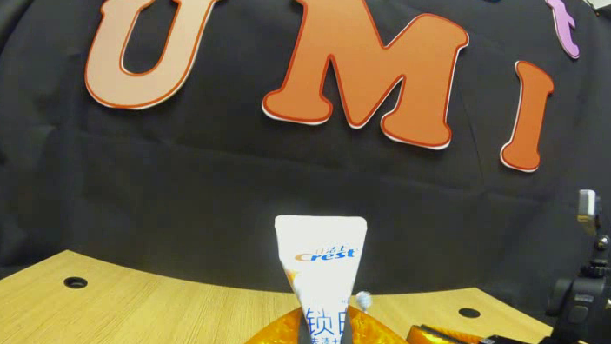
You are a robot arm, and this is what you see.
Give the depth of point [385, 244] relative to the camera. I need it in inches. About 22.7 in
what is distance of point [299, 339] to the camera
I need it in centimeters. About 9.0 cm
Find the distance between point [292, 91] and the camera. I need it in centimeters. About 47.5 cm
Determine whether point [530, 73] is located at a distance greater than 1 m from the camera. No
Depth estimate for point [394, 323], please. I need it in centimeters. About 49.1 cm
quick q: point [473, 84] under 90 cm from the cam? Yes
